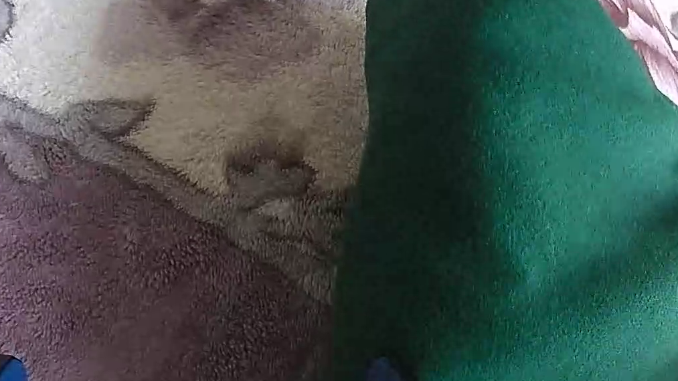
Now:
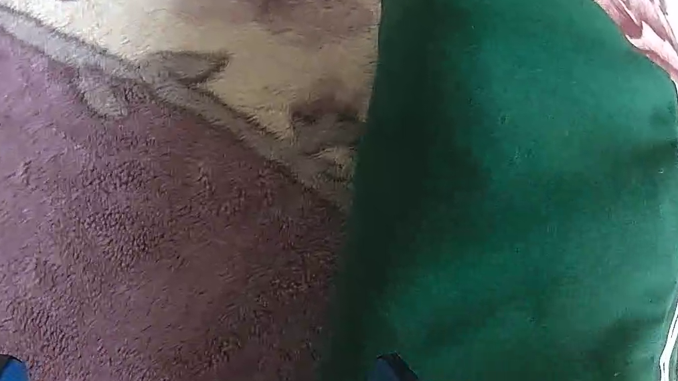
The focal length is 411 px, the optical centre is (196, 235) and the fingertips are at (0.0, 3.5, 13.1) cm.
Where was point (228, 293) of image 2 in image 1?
[163, 370]
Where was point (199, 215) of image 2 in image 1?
[126, 289]
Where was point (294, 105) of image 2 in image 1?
[229, 153]
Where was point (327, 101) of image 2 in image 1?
[268, 145]
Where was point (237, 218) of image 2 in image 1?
[167, 290]
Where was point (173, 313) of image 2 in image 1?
out of view
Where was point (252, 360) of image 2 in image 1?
out of view
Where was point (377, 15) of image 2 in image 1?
[342, 35]
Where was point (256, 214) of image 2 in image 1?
[188, 285]
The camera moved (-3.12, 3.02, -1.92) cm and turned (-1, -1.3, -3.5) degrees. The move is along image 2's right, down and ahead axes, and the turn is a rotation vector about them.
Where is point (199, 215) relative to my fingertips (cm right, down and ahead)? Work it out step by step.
Same point in image 1: (126, 289)
Lens distortion: small
With the camera's turn undone = (126, 289) rotated by (1, 1.3, 3.5) degrees = (133, 277)
Parallax in x = 133 - 199 = -66 px
Pixels from centre = 133 - 196 = -63 px
Depth = (focal length * move right - pixels from centre * move ahead) / parallax = (411 * (-3.12) - (-63) * (-1.92)) / (-66) = (-1282.32 - 120.96) / (-66) = -1403.28 / (-66) = 21.3 cm
Right of the camera = (x - centre x) * depth / focal length = (199 - 196) * 21.3 / 411 = 0.2 cm
Down from the camera = (y - centre y) * depth / focal length = (215 - 235) * 21.3 / 411 = -1.0 cm
Offset = (right, down, depth) - fingertips = (0.2, -1.0, 21.3) - (0.0, 3.5, 13.1) = (0.2, -4.5, 8.2) cm
Would closing now pinch that exact spot? no
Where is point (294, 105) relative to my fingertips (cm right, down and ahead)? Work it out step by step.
Same point in image 1: (229, 153)
Lens distortion: too large to triangulate
Depth by eye: about 21.6 cm
Right of the camera: about 5.5 cm
Down from the camera: about -7.3 cm
Offset = (right, down, depth) - fingertips = (5.5, -7.3, 21.6) - (0.0, 3.5, 13.1) = (5.5, -10.8, 8.5) cm
Would closing now pinch that exact spot? no
